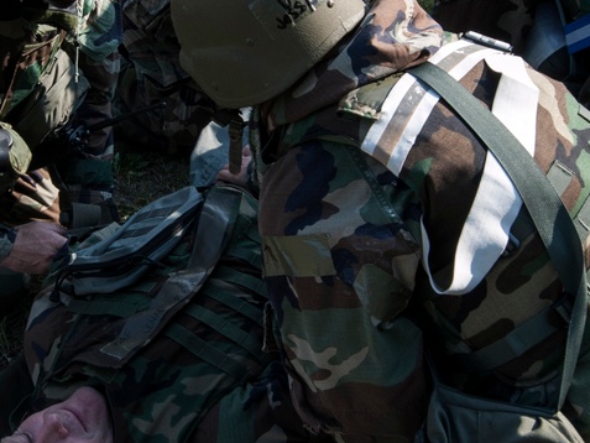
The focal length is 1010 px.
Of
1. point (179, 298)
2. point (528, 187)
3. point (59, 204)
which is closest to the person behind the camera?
point (528, 187)

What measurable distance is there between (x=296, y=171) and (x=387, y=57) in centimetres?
28

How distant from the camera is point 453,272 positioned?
74.4 inches

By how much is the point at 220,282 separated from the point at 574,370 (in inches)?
47.8

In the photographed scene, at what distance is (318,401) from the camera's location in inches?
85.4

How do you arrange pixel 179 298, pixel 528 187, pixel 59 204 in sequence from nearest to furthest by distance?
pixel 528 187 → pixel 179 298 → pixel 59 204

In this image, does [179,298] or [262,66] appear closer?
[262,66]

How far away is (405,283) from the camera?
1.92 meters

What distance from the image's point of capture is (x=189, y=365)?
282cm

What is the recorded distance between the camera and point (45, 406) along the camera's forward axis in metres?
2.82

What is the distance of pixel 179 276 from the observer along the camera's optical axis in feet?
9.65

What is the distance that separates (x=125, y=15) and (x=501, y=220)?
281cm

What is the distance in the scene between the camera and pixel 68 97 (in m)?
3.75

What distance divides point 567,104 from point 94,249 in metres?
1.61

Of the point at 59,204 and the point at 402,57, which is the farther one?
the point at 59,204

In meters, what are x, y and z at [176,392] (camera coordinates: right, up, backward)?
(-0.32, -0.46, -2.76)

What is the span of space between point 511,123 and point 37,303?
1.69m

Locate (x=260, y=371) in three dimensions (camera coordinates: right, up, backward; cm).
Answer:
(-9, -41, -283)

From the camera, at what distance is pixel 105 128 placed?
3.93 metres

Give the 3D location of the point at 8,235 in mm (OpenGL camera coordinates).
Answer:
(-910, -43, -3246)

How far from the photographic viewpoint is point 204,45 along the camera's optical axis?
1972 mm

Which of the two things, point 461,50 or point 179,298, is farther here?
point 179,298

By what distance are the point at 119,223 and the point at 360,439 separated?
1662mm
